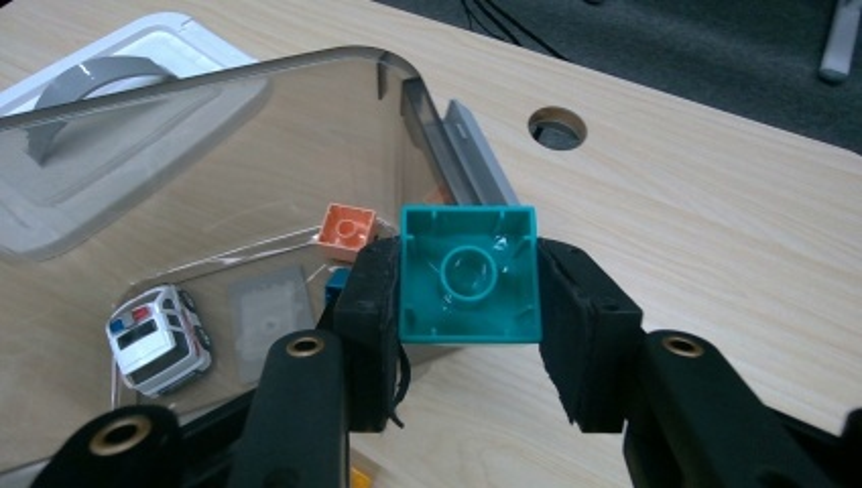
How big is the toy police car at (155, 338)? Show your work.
True size: about 5.6 cm
Edges: (135, 297), (179, 385)
Size in the image = sqrt((179 - 135)^2 + (385 - 297)^2) = 98 px
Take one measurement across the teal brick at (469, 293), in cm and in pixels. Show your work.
True size: about 3.1 cm
Edges: (469, 206), (469, 342)
Size in the image = 342 - 206 = 136 px
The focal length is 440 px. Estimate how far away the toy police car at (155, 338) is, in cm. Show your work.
Distance = focal length * true size / size in the image = 440 * 5.6 / 98 = 25.1 cm
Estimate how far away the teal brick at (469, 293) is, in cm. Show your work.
Distance = focal length * true size / size in the image = 440 * 3.1 / 136 = 10.0 cm
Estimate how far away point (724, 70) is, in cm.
131.6
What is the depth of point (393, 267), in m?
0.091
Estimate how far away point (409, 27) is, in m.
0.432
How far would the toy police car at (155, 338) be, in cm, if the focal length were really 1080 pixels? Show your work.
Distance = focal length * true size / size in the image = 1080 * 5.6 / 98 = 61.7 cm
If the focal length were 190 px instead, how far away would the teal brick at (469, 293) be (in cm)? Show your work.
Distance = focal length * true size / size in the image = 190 * 3.1 / 136 = 4.3 cm
